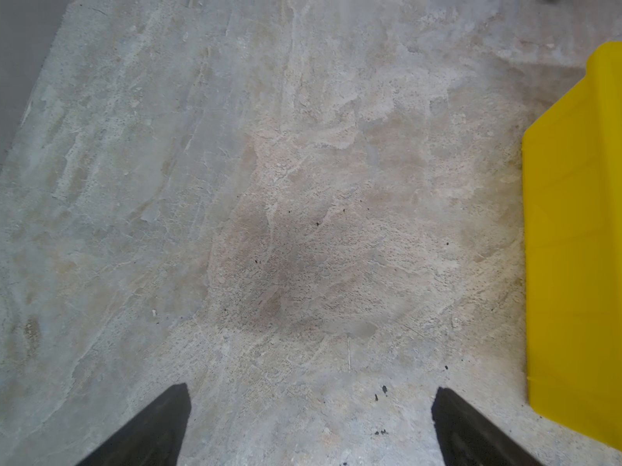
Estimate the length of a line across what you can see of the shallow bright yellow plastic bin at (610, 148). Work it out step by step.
Physical size ≈ 22.1 cm
Edge pixels: (609, 42), (609, 444)
Size in pixels = 444 − 42 = 402 px
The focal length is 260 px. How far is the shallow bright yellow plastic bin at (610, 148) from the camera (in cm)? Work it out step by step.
Distance from the camera = focal length × physical size / size in pixels = 260 × 22.1 / 402 = 14.3 cm
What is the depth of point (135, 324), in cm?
20.4
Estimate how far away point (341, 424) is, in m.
0.187
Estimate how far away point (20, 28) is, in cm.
27.9
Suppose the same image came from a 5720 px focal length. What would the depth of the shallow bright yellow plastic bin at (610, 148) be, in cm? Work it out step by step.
Distance from the camera = focal length × physical size / size in pixels = 5720 × 22.1 / 402 = 314.5 cm
